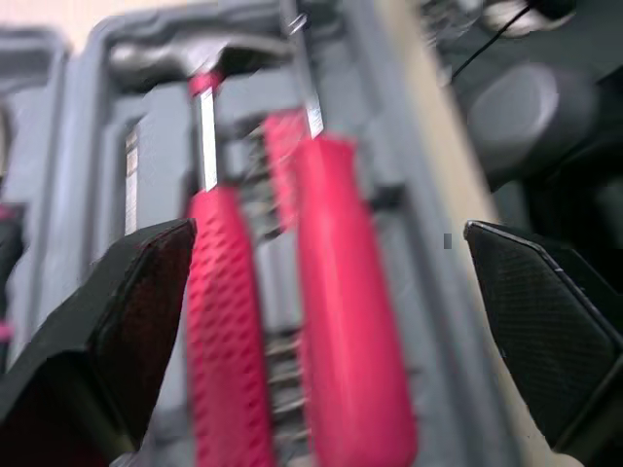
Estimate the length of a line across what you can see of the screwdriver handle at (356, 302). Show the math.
Actual size ≈ 2.4 cm
Edge pixels: (304, 312), (388, 297)
Size in pixels = √((388 - 304)² + (312 - 297)²) = 85 px
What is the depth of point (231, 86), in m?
0.151
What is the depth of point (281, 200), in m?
0.132
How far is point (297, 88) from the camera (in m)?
0.150
